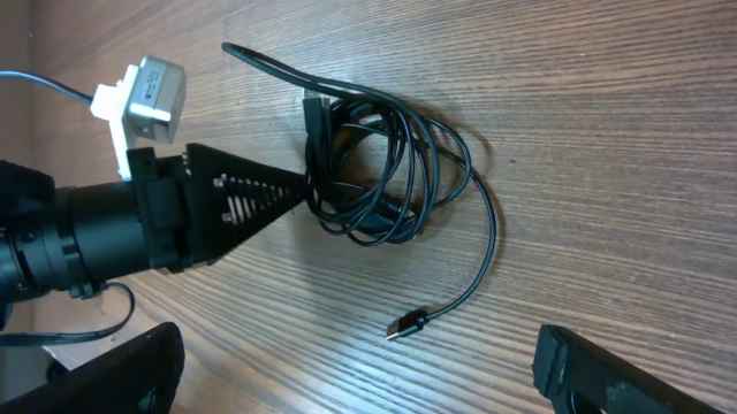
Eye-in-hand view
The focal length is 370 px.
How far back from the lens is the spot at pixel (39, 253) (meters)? 0.187
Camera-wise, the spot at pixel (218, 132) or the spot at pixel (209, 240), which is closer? spot at pixel (209, 240)
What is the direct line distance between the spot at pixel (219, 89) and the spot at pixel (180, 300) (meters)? 0.244
